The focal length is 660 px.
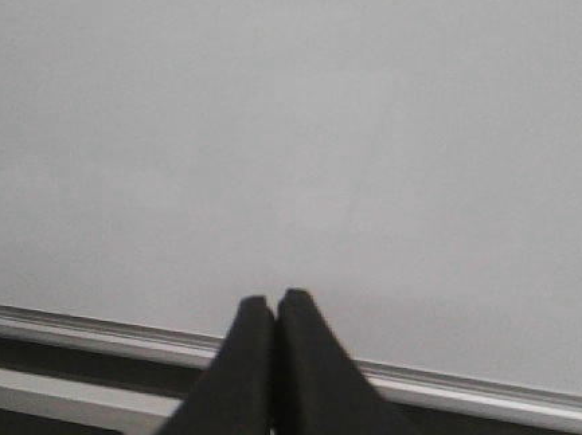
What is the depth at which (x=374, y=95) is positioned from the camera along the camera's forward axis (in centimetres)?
27.7

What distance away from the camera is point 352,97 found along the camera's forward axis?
0.280 meters

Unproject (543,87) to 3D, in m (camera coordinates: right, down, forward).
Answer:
(0.100, -0.052, 0.260)

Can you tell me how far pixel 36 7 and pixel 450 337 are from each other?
0.247 m

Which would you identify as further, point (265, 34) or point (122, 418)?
point (122, 418)

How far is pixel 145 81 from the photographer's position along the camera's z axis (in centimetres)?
30.0

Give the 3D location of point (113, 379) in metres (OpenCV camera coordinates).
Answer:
(-0.105, 0.095, 0.398)

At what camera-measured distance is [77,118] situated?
12.49 inches

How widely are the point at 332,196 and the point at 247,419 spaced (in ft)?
0.748

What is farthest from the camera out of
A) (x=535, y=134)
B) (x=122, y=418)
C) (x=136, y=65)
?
(x=122, y=418)

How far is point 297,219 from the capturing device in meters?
0.311

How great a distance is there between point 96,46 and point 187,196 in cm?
8.3

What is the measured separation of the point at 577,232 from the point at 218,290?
171 mm

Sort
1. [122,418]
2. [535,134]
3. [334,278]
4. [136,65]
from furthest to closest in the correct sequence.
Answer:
[122,418] → [334,278] → [136,65] → [535,134]

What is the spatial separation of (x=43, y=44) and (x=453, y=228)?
0.208 metres

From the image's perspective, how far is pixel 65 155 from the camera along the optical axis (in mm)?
328

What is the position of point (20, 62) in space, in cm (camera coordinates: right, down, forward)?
(-13.0, -7.5, 31.1)

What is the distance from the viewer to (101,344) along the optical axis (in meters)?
0.371

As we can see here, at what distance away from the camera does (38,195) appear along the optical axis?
1.123 feet

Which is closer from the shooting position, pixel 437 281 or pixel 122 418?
pixel 437 281

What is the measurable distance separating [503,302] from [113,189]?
0.194m

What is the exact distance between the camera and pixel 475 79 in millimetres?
265

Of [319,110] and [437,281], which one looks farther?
[437,281]
